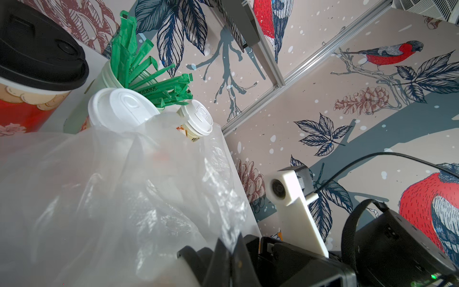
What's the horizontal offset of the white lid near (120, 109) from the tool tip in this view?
Just about 11.9 centimeters left.
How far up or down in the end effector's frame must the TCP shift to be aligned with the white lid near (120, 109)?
Move the gripper 3.6 centimeters up.
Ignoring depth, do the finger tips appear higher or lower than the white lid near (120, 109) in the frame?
In the frame, the finger tips appear lower than the white lid near (120, 109).
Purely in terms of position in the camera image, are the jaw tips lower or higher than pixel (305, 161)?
In the camera image, the jaw tips appear lower than pixel (305, 161).
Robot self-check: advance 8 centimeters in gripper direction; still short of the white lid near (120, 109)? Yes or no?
yes
